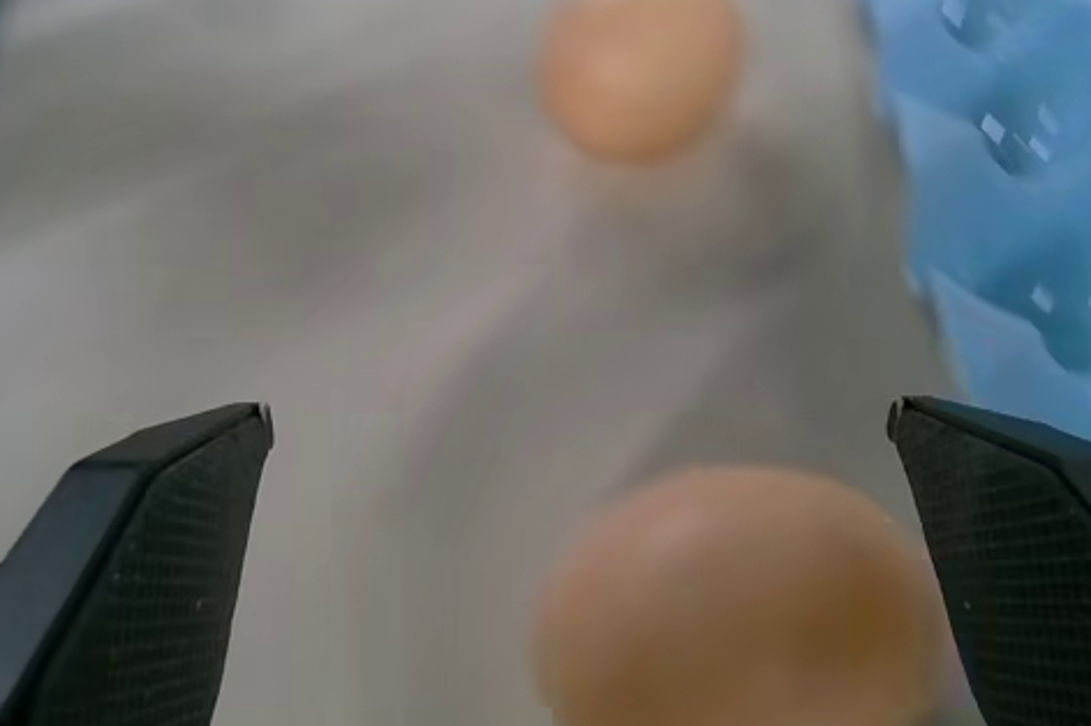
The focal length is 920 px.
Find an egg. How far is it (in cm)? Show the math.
Location: (641, 49)
Opposite edges: (542, 60), (740, 60)
Size in pixels = 740 - 542 = 198 px
True size ≈ 4.4 cm
Distance from the camera = focal length * true size / size in pixels = 920 * 4.4 / 198 = 20.4 cm
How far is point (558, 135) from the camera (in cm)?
21.2
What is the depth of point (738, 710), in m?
0.106
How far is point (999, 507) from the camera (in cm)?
8.1
